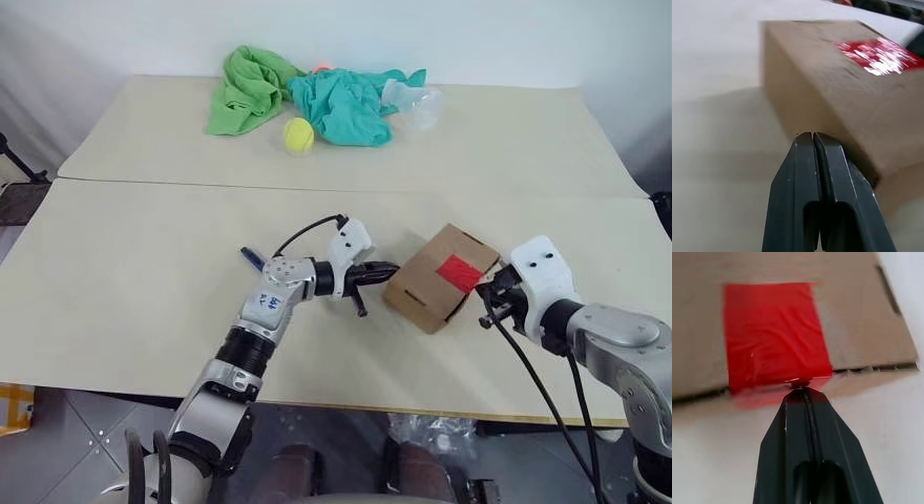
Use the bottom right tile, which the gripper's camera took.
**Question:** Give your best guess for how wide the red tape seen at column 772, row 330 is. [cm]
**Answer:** 4.2

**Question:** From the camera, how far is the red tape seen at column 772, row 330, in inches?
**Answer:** 3.5

